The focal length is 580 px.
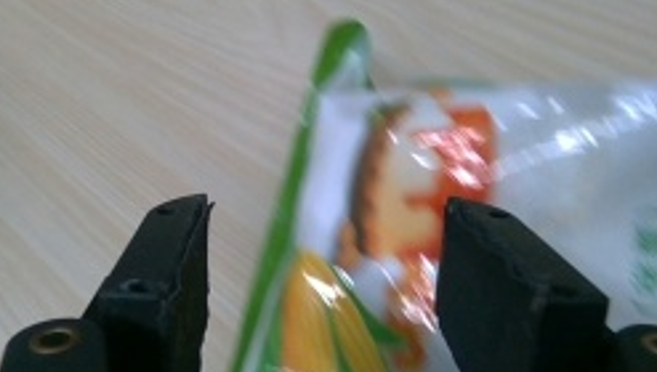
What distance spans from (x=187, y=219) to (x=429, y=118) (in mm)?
75

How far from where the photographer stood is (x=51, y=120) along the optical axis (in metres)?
0.241

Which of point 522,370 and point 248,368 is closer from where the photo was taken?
point 522,370

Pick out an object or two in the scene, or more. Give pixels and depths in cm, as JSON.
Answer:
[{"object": "green-edged snack bag", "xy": [397, 277], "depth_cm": 13.2}]

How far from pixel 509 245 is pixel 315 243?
6.5cm

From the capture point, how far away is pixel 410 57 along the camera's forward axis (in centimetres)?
22.2

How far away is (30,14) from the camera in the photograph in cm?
27.2

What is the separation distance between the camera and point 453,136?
0.468 ft

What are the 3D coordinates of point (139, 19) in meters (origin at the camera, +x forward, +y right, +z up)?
(0.256, -0.086, 0.076)

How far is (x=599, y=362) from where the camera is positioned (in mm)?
73

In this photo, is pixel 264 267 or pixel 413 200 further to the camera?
pixel 264 267

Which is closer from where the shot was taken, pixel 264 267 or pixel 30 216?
pixel 264 267

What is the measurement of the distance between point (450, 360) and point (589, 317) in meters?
0.060

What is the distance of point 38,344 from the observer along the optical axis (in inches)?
2.48

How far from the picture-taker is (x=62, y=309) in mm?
203

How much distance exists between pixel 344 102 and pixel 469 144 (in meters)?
0.036

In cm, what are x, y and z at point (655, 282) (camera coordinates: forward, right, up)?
(13.5, 7.2, -2.2)

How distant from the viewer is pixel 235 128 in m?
0.223
